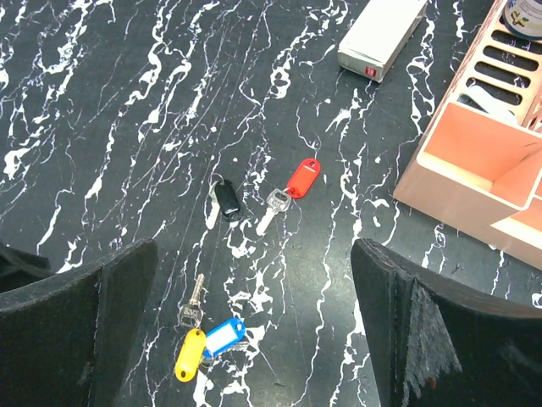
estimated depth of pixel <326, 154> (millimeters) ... 362
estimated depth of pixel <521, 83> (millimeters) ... 356
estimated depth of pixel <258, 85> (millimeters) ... 399
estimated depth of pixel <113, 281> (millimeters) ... 104
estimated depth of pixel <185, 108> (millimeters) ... 402
